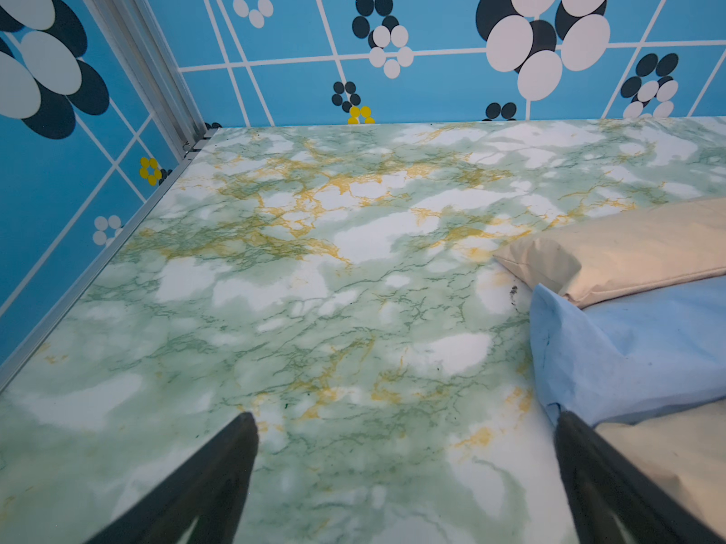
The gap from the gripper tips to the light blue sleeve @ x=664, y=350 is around 13.0 cm.
